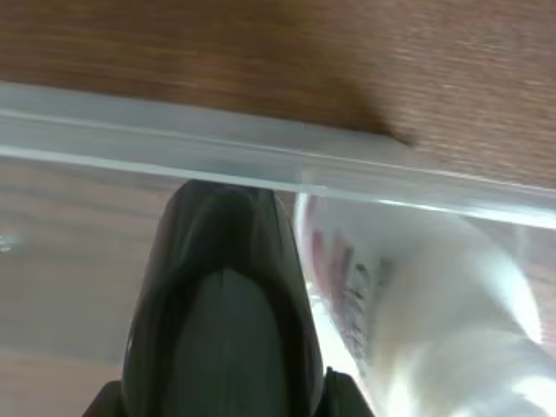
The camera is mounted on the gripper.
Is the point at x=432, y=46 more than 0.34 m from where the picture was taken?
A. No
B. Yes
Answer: A
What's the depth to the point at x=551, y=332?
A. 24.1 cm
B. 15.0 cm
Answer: A
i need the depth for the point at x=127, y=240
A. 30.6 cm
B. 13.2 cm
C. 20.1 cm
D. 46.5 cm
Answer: C
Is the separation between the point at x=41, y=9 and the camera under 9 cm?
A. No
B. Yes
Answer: A
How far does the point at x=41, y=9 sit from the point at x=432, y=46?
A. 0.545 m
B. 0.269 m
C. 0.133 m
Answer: C
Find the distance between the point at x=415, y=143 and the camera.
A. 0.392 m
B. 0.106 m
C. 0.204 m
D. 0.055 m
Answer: C
